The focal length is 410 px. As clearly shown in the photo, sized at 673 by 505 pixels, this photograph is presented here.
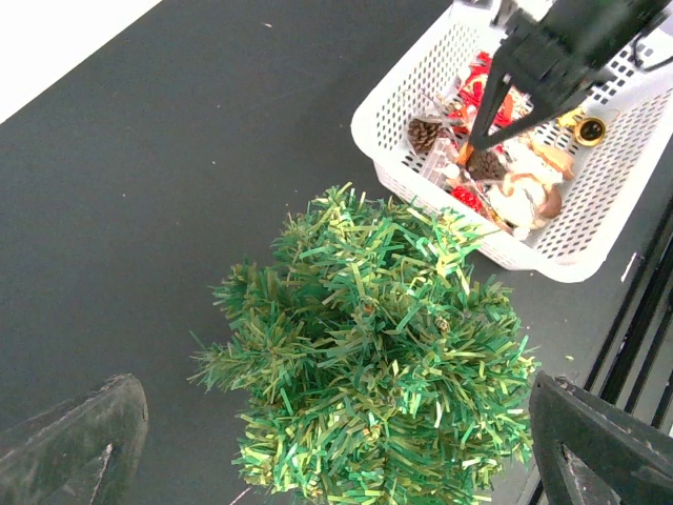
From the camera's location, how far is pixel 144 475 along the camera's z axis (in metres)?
0.373

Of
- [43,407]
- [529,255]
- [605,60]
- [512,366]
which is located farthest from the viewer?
[43,407]

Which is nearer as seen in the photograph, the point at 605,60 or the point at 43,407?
the point at 605,60

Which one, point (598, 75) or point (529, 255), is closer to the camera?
point (598, 75)

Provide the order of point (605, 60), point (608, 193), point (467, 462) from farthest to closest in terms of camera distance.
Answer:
point (608, 193) > point (605, 60) > point (467, 462)

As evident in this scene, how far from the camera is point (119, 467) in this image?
8.4 centimetres

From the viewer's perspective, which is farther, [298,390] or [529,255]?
[529,255]

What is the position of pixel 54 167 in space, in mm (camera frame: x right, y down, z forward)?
(-327, -101, 470)

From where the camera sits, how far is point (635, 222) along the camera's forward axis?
502 mm

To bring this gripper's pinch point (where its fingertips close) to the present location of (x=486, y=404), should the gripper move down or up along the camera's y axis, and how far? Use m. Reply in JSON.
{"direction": "down", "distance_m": 0.033}

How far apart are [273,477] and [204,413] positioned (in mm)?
256

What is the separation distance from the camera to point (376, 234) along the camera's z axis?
0.588 feet

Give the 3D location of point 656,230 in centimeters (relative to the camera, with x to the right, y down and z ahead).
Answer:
(39.1, -3.0, 50.1)

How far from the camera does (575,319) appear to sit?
454 mm

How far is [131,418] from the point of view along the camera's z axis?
8.9 cm

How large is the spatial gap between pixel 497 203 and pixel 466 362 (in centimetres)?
33.4

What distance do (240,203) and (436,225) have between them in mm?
332

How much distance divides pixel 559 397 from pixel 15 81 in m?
0.615

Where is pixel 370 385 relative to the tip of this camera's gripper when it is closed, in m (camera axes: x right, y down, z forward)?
(0.011, 0.015, 0.056)

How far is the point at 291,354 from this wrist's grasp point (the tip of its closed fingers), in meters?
0.089

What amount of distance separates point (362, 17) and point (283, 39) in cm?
12.0

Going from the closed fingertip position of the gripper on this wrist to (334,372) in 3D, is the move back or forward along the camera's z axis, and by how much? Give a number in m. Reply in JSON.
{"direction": "forward", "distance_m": 0.082}

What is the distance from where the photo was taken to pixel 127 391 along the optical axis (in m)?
0.087

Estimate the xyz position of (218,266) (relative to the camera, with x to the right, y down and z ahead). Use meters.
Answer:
(-0.129, 0.012, 0.445)

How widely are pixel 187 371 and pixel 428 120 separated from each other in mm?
381

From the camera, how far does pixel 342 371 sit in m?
0.165

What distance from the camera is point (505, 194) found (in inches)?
18.77
